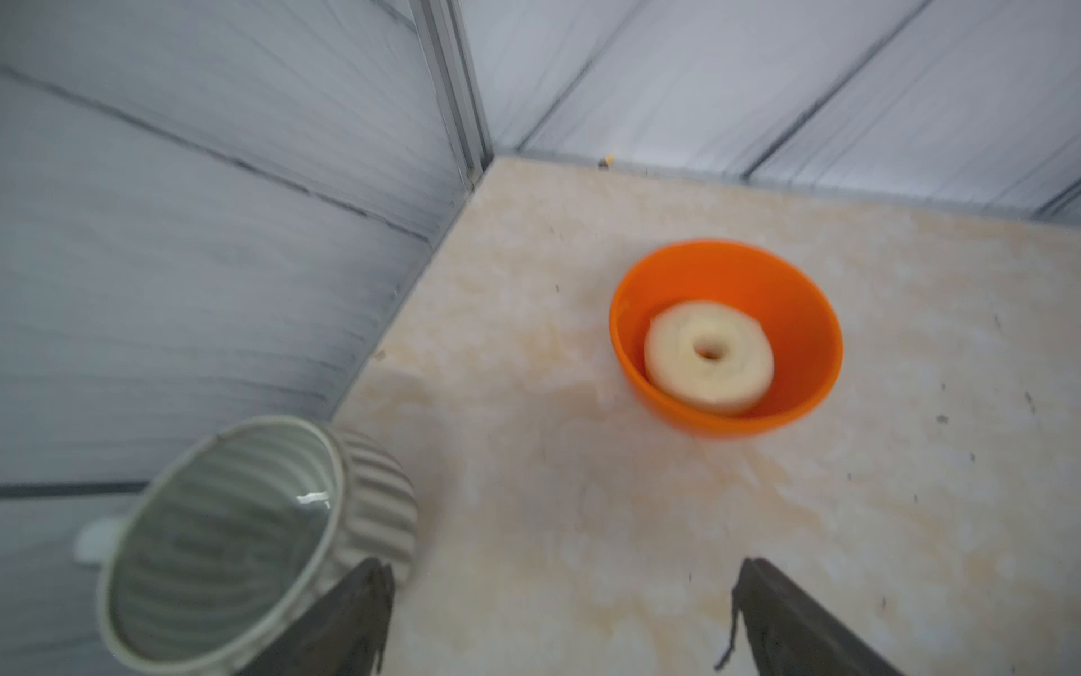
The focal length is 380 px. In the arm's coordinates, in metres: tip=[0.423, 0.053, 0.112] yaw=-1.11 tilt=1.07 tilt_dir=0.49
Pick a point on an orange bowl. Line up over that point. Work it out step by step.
Orange bowl: pixel (806, 327)
Spot straight below the gripper: (565, 602)
Error right in the picture ≈ 0.128 m
Error up in the picture ≈ 0.110 m
Picture right, in the arm's axes = (cos(yaw), sin(yaw)) = (cos(-1.11), sin(-1.11)) = (0.445, -0.896)
Picture up, in the arm's axes = (-sin(yaw), cos(yaw)) = (0.896, 0.445)
Move = error right × picture right + error up × picture up = 0.128 × (0.445, -0.896) + 0.110 × (0.896, 0.445) = (0.156, -0.066) m
Target = tip + move = (0.423, 0.053) + (0.156, -0.066) = (0.579, -0.013) m
Length of the move = √(0.156² + (-0.066)²) = 0.169 m
Lined up before moving (within 0.02 m)? 0.169 ≥ 0.02, so no
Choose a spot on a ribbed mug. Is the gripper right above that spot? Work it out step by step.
Ribbed mug: pixel (235, 528)
Spot straight below the gripper: (565, 602)
Error right in the picture ≈ -0.147 m
Error up in the picture ≈ 0.026 m
Picture right, in the arm's axes = (cos(yaw), sin(yaw)) = (cos(-1.11), sin(-1.11)) = (0.445, -0.896)
Picture up, in the arm's axes = (-sin(yaw), cos(yaw)) = (0.896, 0.445)
Move = error right × picture right + error up × picture up = -0.147 × (0.445, -0.896) + 0.026 × (0.896, 0.445) = (-0.042, 0.143) m
Target = tip + move = (0.423, 0.053) + (-0.042, 0.143) = (0.381, 0.196) m
Length of the move = √((-0.042)² + 0.143²) = 0.149 m
Lined up (within 0.02 m)? 0.149 ≥ 0.02, so no
